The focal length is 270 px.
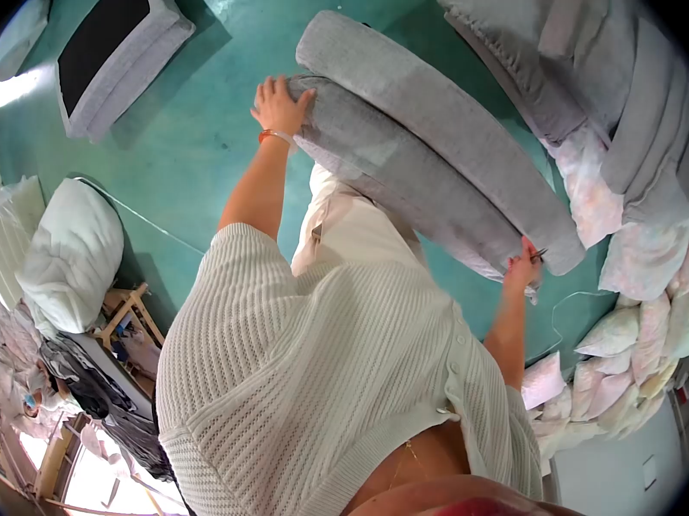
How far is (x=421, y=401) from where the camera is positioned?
174 millimetres

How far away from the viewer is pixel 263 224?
326 mm

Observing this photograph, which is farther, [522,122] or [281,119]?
[522,122]

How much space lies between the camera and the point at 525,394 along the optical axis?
1.821 m

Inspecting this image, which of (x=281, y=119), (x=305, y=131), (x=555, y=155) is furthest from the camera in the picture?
(x=555, y=155)

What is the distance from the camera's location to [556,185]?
107.0 cm

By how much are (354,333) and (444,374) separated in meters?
0.096

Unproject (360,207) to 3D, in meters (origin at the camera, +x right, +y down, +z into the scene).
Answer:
(0.034, -0.105, 0.539)

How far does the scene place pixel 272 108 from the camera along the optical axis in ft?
1.323

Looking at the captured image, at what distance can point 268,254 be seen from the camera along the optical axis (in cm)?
25.6

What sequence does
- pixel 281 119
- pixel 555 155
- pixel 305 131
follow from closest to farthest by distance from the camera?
pixel 281 119, pixel 305 131, pixel 555 155

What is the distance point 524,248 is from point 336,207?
0.413 m

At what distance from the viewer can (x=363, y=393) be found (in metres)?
0.145

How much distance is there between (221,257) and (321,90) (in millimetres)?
394

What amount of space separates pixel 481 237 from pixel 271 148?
0.477m

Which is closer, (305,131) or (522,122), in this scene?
(305,131)

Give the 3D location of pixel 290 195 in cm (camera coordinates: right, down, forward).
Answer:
(-26.9, -31.5, 127.7)

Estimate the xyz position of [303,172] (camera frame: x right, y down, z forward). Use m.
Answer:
(-0.188, -0.405, 1.192)

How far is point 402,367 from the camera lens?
7.34 inches

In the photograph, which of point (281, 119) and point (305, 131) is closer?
point (281, 119)

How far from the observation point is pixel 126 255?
1.482m

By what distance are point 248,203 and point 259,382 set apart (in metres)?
0.256

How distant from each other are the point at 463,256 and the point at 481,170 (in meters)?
0.233
